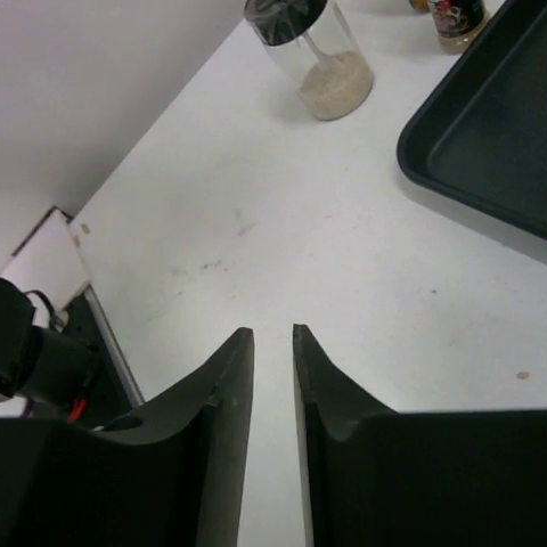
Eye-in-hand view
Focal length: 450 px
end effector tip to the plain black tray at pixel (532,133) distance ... 0.244 meters
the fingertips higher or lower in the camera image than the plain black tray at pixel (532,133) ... lower
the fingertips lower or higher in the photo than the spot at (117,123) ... lower
